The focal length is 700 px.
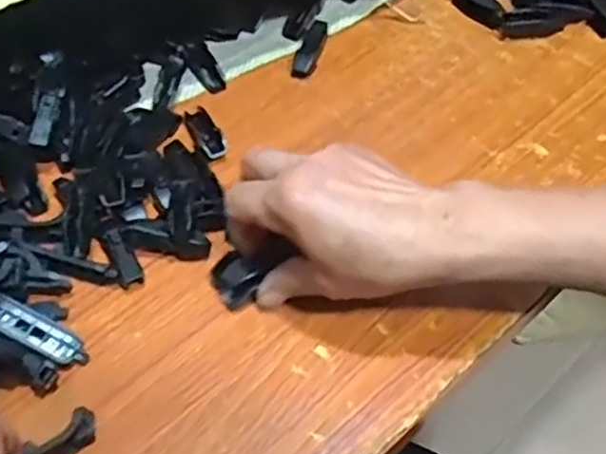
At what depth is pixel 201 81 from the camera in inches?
20.88

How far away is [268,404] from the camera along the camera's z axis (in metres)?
0.388

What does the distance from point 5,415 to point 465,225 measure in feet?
0.875

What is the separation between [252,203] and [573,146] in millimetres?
248

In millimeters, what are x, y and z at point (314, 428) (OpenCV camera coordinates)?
(6, 109, 380)

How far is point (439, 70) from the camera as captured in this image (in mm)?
536

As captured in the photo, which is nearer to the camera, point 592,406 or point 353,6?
point 353,6

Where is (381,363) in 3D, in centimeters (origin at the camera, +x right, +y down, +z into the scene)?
(4.4, 7.7, 39.8)

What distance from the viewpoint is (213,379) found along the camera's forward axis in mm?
398

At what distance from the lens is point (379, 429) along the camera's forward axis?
0.379 metres

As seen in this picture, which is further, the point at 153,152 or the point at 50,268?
the point at 153,152

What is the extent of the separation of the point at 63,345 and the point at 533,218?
0.872ft

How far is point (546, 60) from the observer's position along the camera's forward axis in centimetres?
53.3

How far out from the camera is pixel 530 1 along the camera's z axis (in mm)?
560

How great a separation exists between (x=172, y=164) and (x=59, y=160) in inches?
3.13

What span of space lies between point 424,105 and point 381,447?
257 millimetres

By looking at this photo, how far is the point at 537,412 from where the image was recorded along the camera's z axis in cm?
101.8

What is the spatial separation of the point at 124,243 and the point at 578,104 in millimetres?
335

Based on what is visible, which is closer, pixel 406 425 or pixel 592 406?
pixel 406 425

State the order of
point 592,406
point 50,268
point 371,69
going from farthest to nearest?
point 592,406 → point 371,69 → point 50,268

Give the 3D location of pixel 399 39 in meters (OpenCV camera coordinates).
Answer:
(0.076, -0.148, 0.555)

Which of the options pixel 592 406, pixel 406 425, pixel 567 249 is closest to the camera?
pixel 567 249

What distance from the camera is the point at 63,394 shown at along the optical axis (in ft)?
1.289
